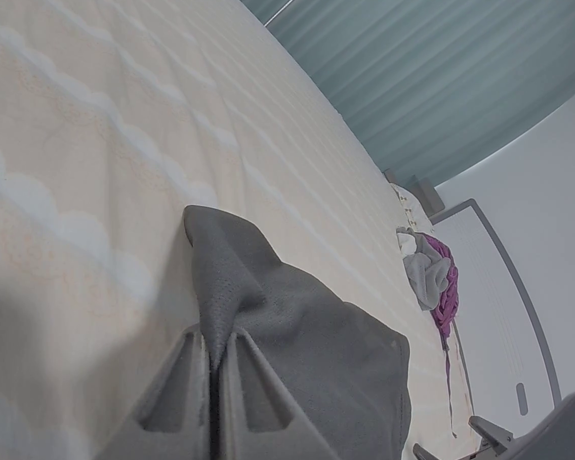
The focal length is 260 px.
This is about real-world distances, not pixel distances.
The direct distance between point column 76, row 49 and point column 87, row 404 works out to 207 mm.
Seen from the camera, point column 17, row 260 lies at a depth of 63 mm.
From where the picture was taken, point column 217, row 54 is about 322 mm away.
Of point column 87, row 404 and point column 435, row 221, the one sitting further away is point column 435, row 221.
Along the camera's viewing axis, point column 341, row 76 is 1461 mm out.
